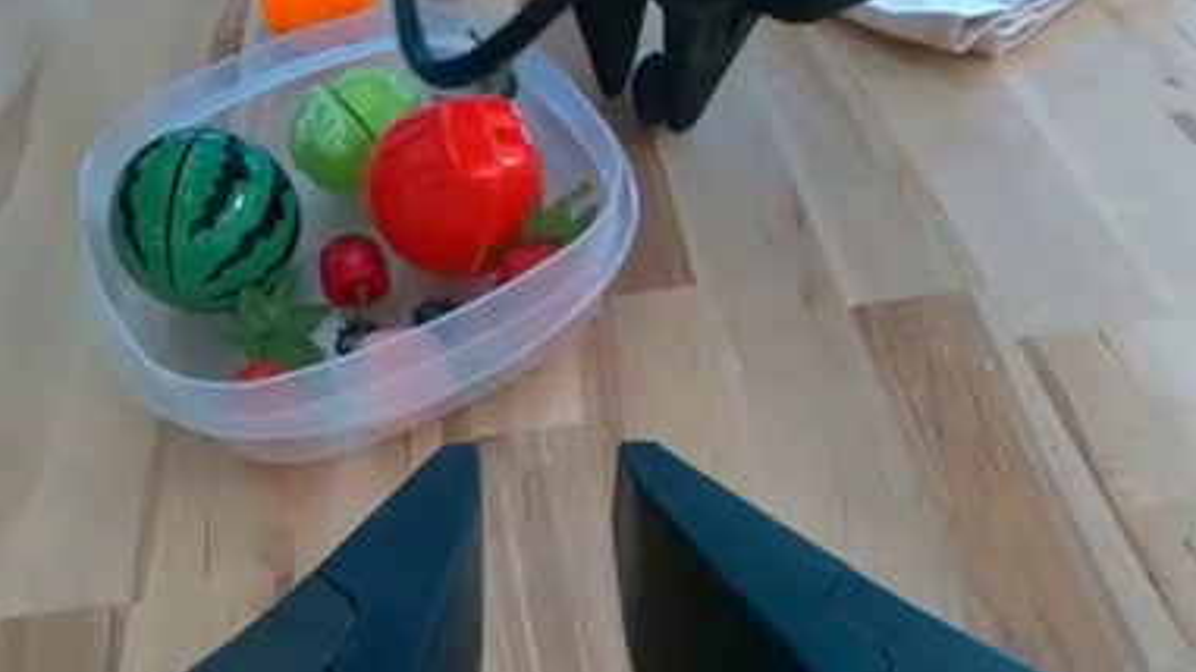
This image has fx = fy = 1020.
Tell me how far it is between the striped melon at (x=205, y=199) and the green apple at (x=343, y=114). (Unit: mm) The distance is about 59 millimetres.
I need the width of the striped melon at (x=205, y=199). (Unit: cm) Approximately 5.6 centimetres.
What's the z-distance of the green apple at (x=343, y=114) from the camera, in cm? Estimated at 33.6 centimetres.
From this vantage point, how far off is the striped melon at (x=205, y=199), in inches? Estimated at 11.9 inches.
